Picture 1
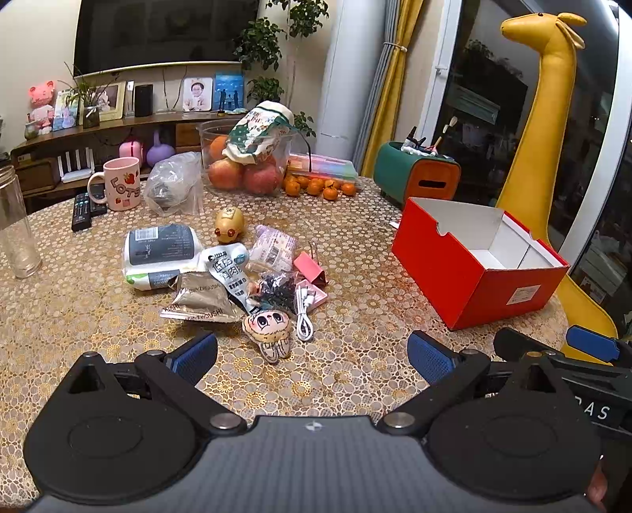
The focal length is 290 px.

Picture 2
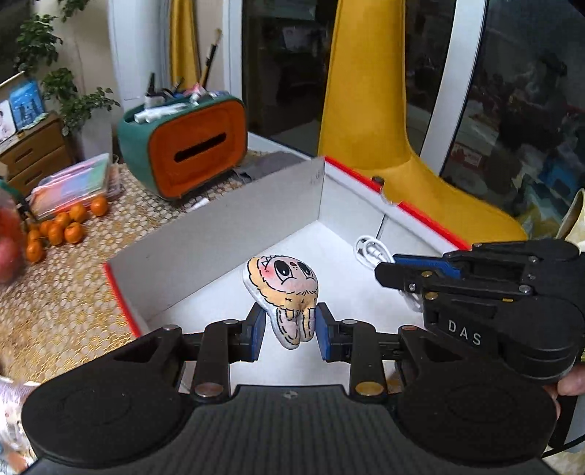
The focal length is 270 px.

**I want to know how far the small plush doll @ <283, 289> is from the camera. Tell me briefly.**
Roughly 0.141 m.

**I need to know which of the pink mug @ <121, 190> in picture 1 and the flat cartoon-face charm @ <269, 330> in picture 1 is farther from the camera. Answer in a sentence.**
The pink mug is further away.

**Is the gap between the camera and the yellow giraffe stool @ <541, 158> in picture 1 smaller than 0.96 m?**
Yes.

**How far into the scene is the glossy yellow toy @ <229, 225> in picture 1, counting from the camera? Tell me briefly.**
Somewhere near 0.459 m.

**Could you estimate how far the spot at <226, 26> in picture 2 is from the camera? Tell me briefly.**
Approximately 1.076 m.

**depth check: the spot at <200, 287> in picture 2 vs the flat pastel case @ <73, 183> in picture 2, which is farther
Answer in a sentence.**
The flat pastel case @ <73, 183> in picture 2 is deeper.

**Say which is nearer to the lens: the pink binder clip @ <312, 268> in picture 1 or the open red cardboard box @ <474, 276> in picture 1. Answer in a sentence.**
That's the open red cardboard box.

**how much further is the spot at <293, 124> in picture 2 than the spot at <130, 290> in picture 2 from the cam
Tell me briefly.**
Around 1.772 m deeper.

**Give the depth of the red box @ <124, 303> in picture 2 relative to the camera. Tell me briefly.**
0.180 m or so.

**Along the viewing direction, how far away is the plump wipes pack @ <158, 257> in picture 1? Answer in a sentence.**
The camera is 0.361 m from the plump wipes pack @ <158, 257> in picture 1.

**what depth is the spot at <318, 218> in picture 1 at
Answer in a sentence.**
The depth is 0.606 m.

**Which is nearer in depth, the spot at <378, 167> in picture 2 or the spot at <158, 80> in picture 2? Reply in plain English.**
The spot at <378, 167> in picture 2, by the look of it.

